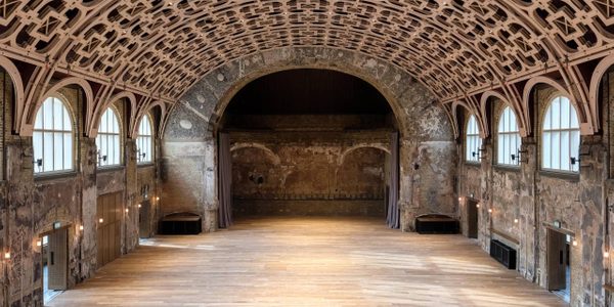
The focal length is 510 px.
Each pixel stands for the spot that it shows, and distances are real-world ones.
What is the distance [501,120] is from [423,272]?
7.00 m

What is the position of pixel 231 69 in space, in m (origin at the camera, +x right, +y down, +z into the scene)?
(-3.59, -4.03, 24.20)

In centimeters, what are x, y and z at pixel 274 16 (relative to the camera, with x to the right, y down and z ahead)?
(-117, -495, 1836)

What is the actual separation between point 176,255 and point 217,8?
32.0 ft

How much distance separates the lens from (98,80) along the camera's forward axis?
16.5m

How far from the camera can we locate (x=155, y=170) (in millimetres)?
24375

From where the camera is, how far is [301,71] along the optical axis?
29.6 m

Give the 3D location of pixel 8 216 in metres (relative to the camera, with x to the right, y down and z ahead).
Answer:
(-7.31, 1.54, 12.42)

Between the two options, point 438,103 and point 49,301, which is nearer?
point 49,301

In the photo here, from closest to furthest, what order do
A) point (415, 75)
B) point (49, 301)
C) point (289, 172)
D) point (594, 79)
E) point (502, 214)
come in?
1. point (594, 79)
2. point (49, 301)
3. point (502, 214)
4. point (415, 75)
5. point (289, 172)

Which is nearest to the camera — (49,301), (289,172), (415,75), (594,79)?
(594,79)

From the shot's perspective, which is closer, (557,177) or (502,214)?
(557,177)

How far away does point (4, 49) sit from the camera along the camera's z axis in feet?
36.0

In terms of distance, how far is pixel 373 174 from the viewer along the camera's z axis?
1254 inches

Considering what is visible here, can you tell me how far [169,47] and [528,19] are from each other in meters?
12.1

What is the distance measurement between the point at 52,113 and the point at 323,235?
1343 centimetres

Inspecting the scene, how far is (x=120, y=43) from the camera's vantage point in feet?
50.9

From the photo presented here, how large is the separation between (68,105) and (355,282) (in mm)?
10663

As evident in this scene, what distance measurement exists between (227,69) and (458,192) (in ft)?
41.4

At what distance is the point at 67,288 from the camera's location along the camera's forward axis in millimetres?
15547

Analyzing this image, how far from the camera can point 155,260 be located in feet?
63.1

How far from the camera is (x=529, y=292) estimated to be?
49.5 ft

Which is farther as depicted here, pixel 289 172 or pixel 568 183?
pixel 289 172
